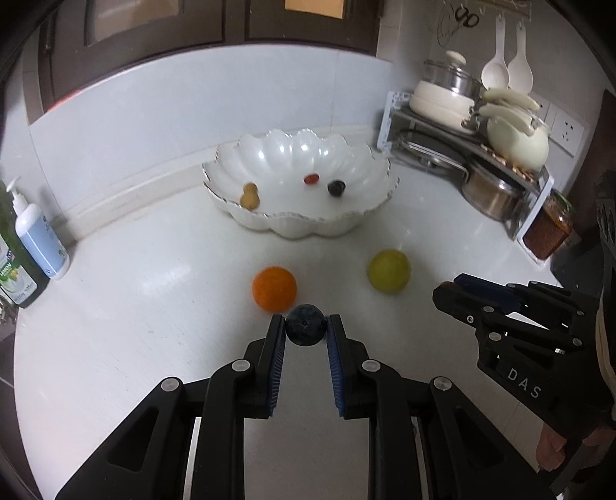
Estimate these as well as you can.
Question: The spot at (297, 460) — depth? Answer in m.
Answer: about 0.144 metres

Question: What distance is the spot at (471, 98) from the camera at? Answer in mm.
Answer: about 314 millimetres

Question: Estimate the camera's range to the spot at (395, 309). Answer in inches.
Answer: about 9.7 inches

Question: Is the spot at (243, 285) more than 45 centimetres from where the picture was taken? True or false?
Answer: false

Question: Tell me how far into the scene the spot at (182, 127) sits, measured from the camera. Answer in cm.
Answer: about 31.2 centimetres

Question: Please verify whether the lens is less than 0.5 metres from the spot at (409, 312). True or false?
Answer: true

